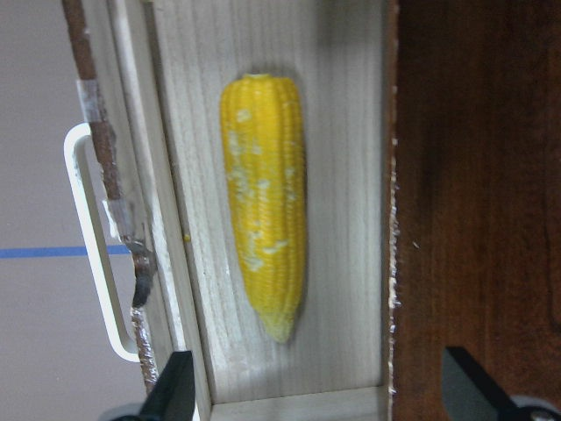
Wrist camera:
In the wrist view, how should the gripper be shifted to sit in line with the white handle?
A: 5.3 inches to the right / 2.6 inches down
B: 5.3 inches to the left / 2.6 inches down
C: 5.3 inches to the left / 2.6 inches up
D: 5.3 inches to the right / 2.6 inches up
C

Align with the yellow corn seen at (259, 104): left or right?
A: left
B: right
A

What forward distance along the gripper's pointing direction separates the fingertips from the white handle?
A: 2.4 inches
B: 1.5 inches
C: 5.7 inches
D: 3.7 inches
D

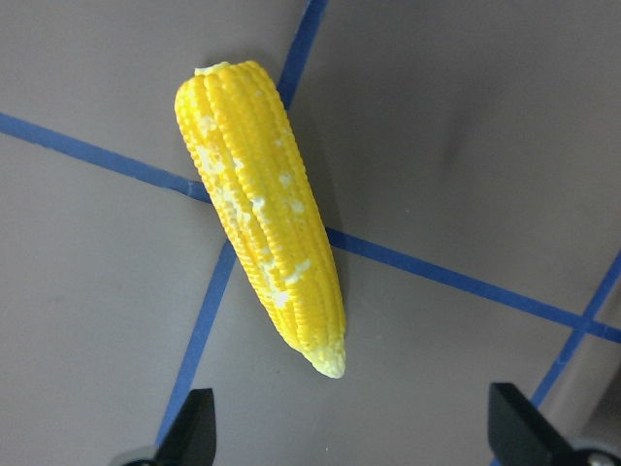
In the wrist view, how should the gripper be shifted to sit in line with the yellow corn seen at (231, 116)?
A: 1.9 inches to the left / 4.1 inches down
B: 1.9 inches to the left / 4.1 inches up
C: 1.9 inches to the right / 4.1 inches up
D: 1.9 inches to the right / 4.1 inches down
B

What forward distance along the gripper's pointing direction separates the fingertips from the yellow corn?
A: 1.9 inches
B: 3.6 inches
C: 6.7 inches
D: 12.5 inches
A

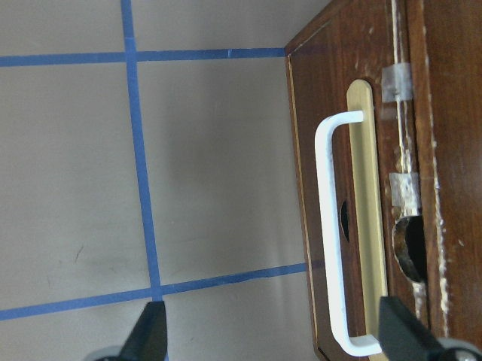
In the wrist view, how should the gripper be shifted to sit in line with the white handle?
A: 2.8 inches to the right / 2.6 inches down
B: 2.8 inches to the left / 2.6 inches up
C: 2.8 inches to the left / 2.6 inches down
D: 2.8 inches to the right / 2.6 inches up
A

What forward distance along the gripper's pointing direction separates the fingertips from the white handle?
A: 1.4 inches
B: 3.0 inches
B

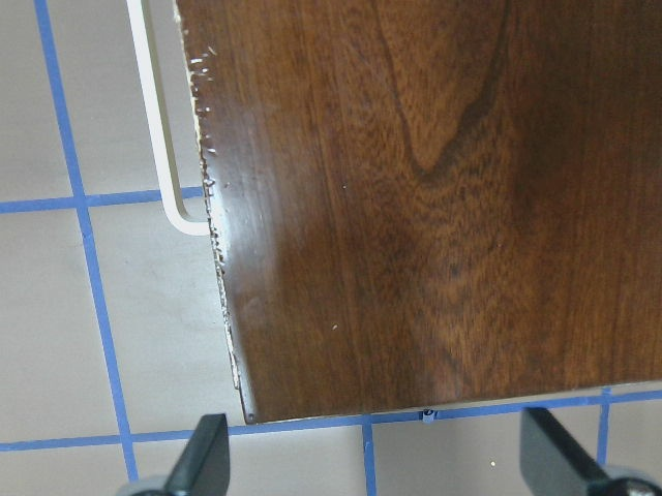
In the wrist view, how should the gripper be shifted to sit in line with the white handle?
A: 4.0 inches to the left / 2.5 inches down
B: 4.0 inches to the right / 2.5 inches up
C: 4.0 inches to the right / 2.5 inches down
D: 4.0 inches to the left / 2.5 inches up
D

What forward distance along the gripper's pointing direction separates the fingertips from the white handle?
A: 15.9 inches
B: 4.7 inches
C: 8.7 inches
B

